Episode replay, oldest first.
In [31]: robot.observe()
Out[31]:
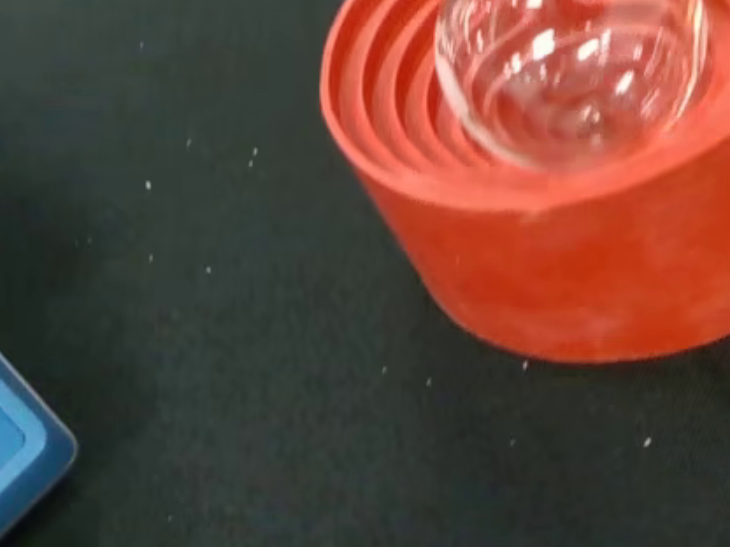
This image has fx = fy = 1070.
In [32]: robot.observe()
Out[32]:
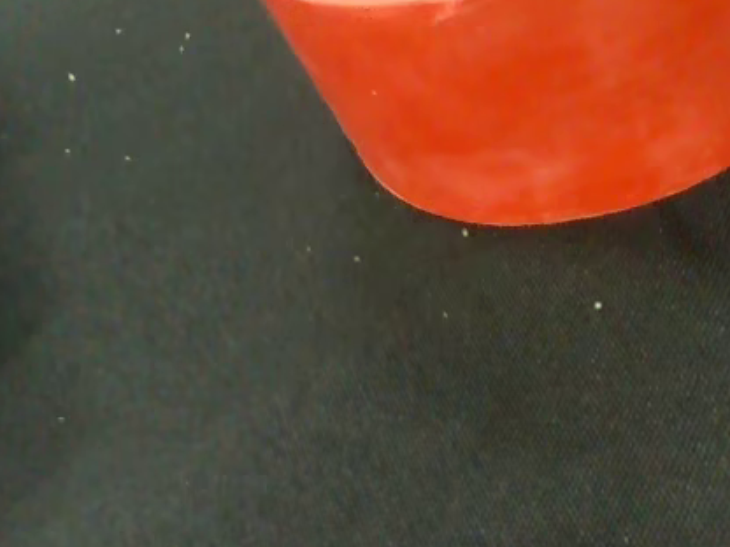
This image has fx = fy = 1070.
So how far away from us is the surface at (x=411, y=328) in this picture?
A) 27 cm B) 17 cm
B)
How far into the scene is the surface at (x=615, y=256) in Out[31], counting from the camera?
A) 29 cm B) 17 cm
B)
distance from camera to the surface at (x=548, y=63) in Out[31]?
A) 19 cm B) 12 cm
A)
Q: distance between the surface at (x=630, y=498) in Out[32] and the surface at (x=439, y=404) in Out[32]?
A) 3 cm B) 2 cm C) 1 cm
A)
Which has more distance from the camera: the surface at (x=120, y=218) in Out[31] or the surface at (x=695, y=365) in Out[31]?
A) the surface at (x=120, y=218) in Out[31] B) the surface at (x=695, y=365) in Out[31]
A)
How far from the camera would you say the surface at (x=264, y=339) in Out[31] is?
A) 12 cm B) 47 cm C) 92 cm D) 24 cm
D)
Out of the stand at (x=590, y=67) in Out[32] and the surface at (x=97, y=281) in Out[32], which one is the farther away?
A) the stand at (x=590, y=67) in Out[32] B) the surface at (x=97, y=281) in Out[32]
B)
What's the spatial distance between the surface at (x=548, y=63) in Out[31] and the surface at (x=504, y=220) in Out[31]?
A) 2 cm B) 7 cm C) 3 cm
C)
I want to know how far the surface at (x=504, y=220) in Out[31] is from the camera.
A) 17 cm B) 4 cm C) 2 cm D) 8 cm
A)
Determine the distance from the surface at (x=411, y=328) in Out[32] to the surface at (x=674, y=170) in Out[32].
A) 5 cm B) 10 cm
A)
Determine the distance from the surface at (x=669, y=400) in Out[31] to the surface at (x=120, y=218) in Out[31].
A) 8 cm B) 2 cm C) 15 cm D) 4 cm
C)
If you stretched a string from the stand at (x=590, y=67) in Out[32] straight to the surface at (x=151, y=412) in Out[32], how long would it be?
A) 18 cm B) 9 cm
B)
